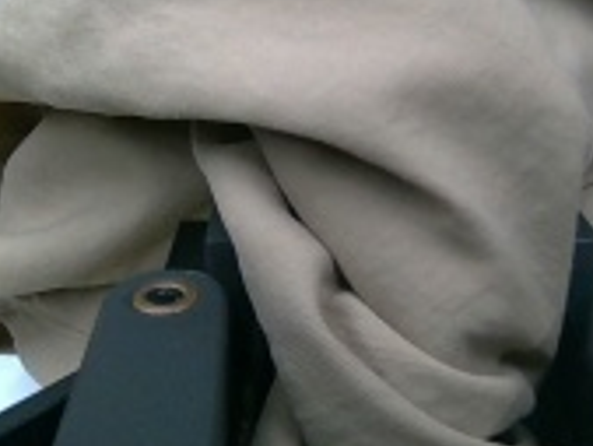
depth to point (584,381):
8.2 centimeters
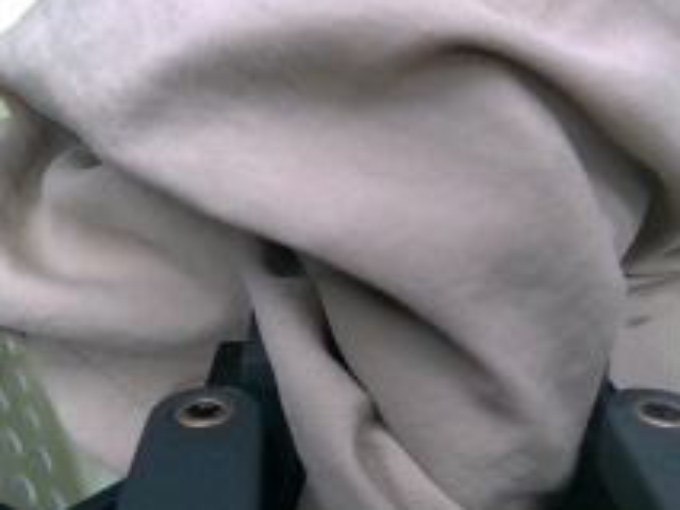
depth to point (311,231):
7.0 centimeters
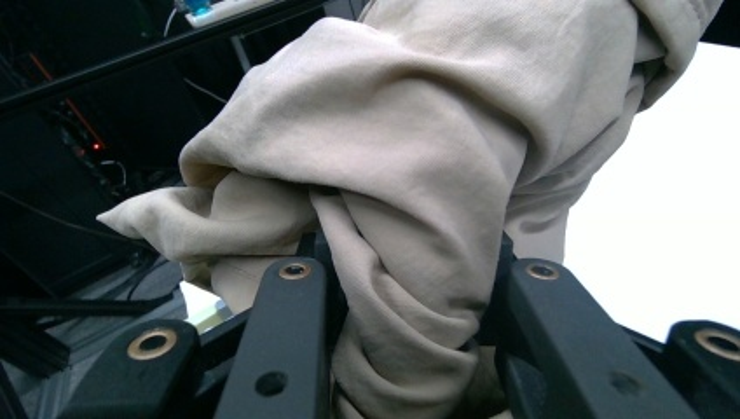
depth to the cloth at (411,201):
7.3 centimeters
